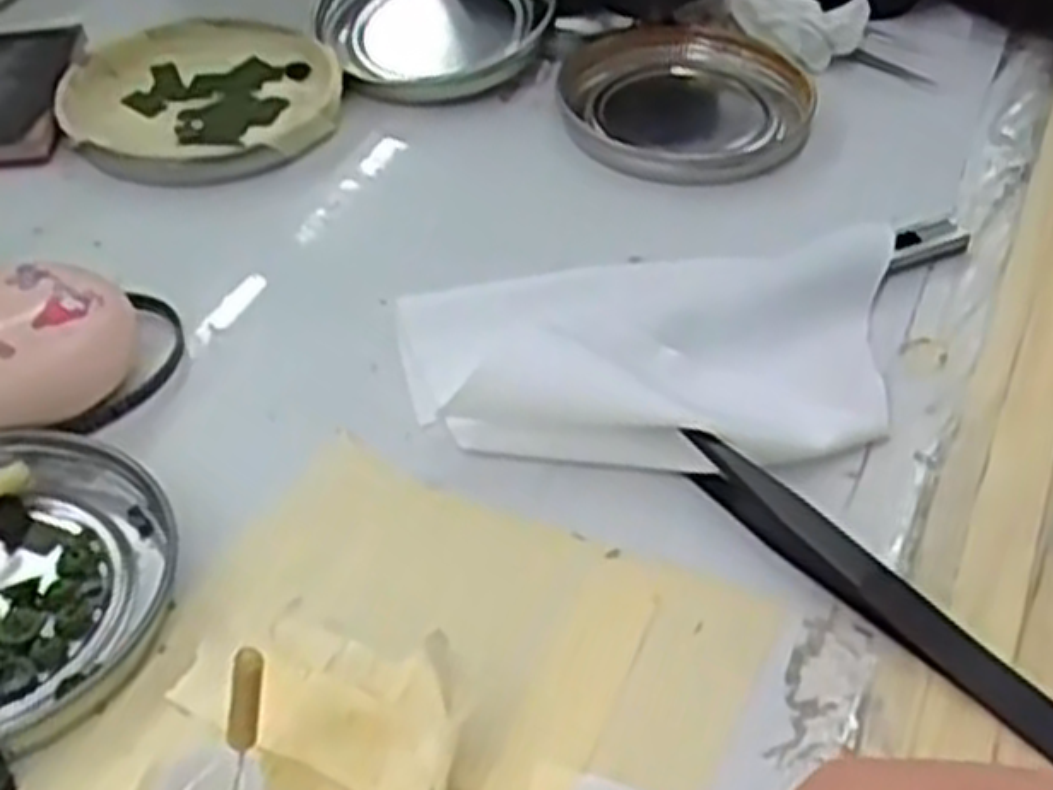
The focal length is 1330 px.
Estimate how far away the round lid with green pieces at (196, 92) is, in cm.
40.3
